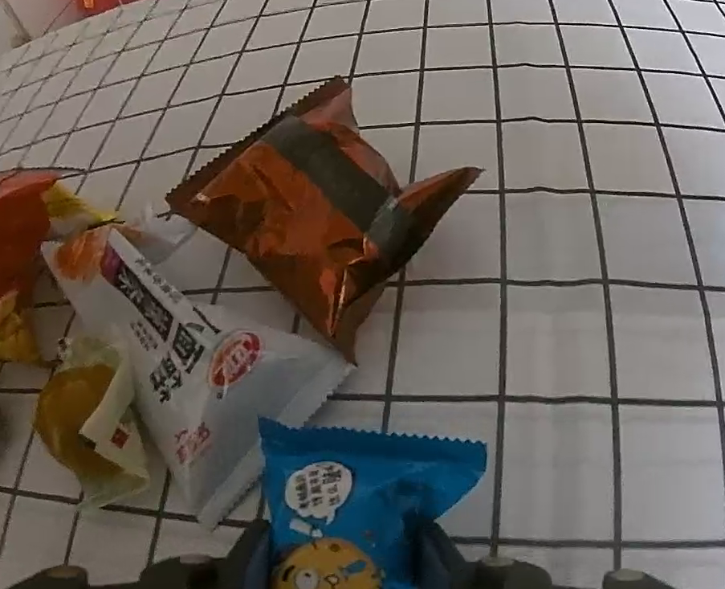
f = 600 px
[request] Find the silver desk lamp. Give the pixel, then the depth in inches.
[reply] I don't see the silver desk lamp anywhere in the frame.
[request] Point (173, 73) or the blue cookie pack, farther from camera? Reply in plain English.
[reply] Point (173, 73), I'd say.
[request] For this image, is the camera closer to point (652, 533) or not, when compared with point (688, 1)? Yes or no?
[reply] yes
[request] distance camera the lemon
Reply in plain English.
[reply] I can't see the lemon here.
